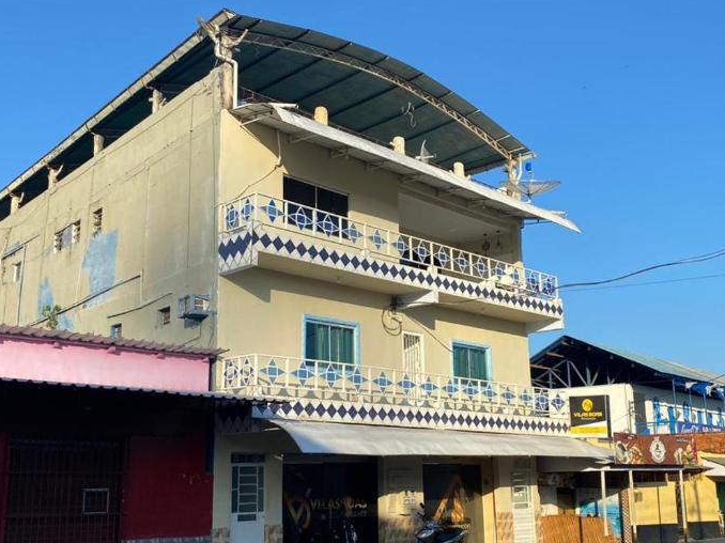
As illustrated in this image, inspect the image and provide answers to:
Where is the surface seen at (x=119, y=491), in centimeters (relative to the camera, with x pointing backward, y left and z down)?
(-1456, 435, 393)

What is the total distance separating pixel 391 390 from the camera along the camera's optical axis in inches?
741

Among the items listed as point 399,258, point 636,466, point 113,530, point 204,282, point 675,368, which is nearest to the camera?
point 113,530

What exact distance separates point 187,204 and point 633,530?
17.1 m

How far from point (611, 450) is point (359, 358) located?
9235 mm

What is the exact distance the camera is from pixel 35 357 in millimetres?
14450

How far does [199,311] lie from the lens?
16625 mm

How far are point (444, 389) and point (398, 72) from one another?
7934 mm

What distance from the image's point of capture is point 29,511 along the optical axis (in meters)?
13.5

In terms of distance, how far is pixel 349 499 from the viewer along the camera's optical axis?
758 inches

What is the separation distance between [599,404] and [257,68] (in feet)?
57.6

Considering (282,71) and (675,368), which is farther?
(675,368)

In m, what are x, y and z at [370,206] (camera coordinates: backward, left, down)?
(-20.53, -0.20, -1.60)

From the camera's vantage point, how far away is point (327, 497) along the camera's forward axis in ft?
61.5

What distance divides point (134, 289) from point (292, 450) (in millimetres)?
5648

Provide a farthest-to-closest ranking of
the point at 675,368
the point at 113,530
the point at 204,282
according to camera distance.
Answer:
the point at 675,368 → the point at 204,282 → the point at 113,530

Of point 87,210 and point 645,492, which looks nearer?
point 87,210

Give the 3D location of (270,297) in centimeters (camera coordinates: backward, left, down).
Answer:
(-1757, 198, 56)

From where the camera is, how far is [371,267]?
18652 millimetres

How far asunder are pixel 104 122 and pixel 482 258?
1068cm

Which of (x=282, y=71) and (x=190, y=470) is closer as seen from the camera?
(x=190, y=470)

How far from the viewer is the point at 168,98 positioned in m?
20.8

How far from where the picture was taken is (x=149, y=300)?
18.7 meters
